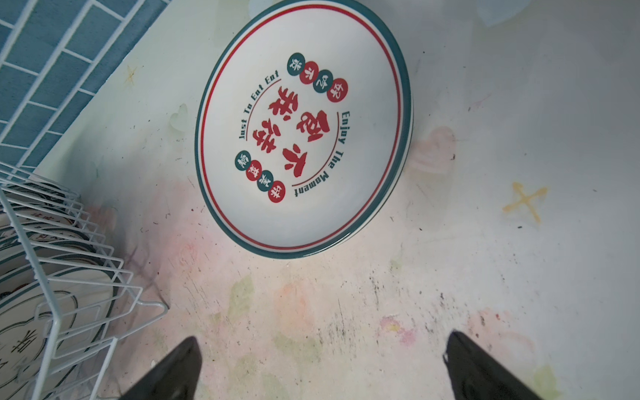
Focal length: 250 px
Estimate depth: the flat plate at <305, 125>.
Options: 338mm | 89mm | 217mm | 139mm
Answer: 217mm
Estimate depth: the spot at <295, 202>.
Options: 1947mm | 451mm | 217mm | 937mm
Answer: 217mm
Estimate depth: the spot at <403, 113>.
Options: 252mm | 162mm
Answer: 162mm
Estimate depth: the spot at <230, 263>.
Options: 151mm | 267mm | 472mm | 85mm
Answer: 267mm
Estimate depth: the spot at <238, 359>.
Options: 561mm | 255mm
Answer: 255mm
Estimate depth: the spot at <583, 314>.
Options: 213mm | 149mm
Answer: 149mm
